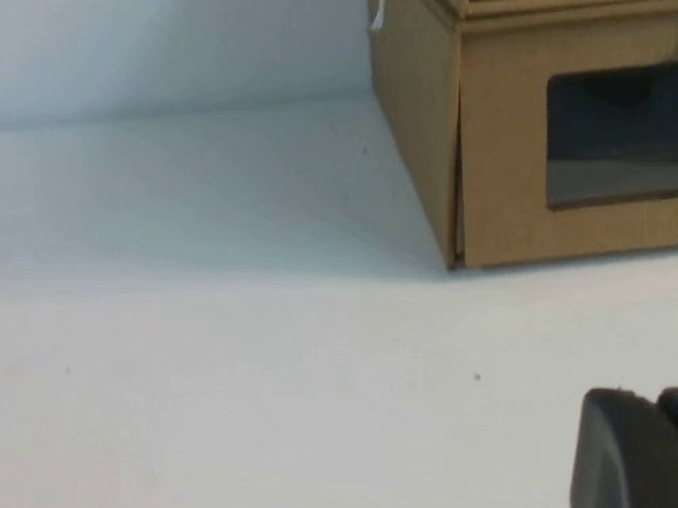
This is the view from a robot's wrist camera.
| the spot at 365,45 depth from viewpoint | 594 mm |
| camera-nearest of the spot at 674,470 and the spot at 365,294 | the spot at 674,470 |
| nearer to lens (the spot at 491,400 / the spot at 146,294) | the spot at 491,400 |
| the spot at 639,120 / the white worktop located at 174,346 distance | 233 mm |
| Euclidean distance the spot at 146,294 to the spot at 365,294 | 108 mm |
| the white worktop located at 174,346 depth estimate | 363 mm |
